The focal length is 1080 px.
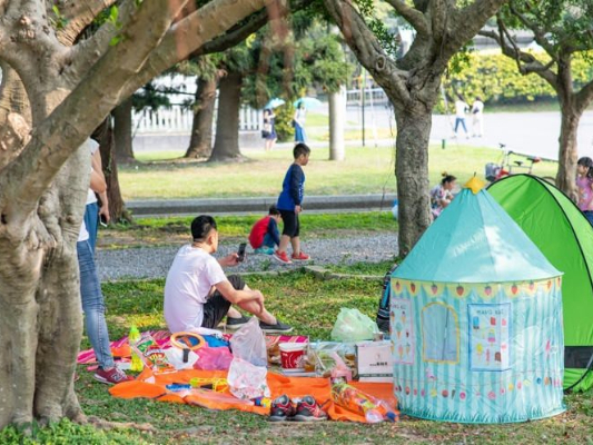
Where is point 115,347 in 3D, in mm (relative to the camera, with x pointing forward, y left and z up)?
(8360, 1405, -970)

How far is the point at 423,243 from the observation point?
22.4ft

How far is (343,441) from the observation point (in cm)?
609

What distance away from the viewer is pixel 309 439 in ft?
20.1

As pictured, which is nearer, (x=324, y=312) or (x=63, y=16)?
(x=63, y=16)

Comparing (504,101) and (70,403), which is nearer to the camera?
(70,403)

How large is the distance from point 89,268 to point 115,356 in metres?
1.06

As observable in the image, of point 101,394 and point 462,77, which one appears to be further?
point 462,77

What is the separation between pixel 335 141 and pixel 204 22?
23670 mm

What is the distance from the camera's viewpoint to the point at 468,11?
11027mm

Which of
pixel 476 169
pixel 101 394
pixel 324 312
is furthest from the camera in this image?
pixel 476 169

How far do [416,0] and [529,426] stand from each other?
26.3 feet

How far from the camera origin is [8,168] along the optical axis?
4927mm

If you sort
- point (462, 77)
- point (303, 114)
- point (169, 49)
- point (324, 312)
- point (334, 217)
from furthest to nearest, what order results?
point (462, 77) > point (303, 114) > point (334, 217) > point (324, 312) > point (169, 49)

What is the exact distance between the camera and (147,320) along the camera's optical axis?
9.56m

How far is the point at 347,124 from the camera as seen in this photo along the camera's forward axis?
4581 centimetres

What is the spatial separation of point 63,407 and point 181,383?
4.77ft

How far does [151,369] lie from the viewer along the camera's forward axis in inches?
293

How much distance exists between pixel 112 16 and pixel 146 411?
314 centimetres

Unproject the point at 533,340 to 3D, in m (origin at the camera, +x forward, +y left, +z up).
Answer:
(6.51, -1.42, -0.71)

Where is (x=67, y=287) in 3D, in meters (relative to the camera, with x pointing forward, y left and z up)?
(5.59, 1.19, -0.34)

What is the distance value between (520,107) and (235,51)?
26290 millimetres

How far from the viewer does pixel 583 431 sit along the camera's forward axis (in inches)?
248
